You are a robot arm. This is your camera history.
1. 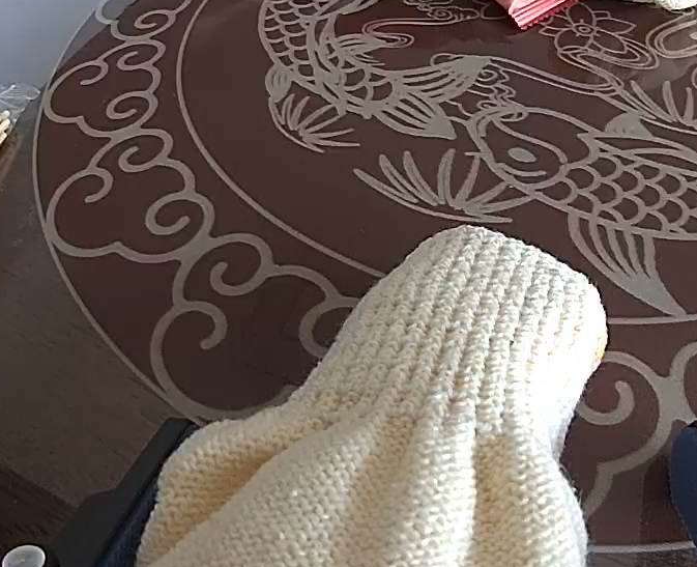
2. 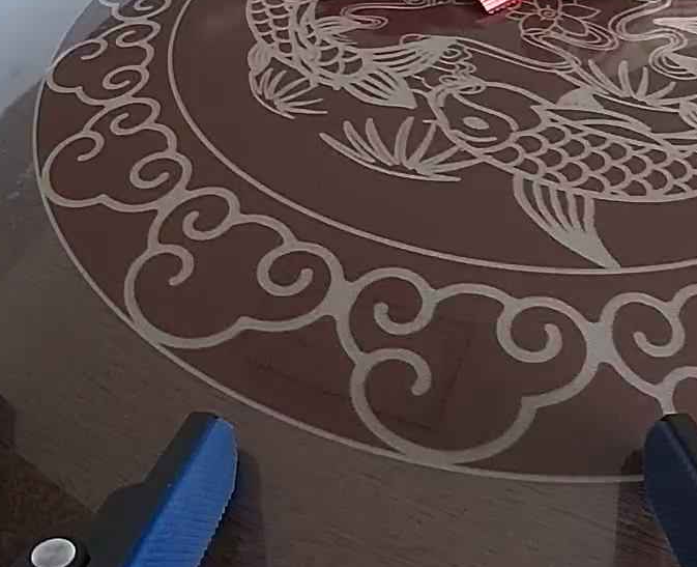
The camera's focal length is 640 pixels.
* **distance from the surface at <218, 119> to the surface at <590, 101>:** 4.5 in
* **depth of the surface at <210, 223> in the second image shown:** 6.4 in
